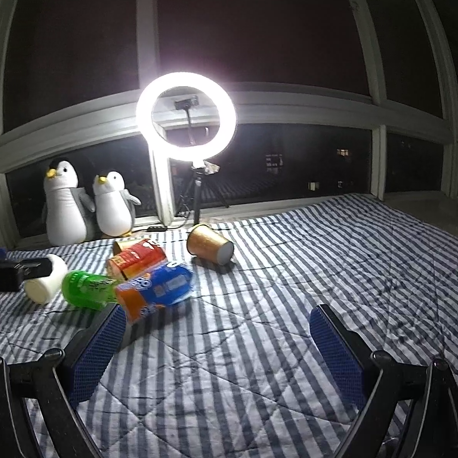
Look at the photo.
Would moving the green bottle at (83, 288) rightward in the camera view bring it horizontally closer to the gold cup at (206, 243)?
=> yes
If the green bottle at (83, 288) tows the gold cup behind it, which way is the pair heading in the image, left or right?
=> left
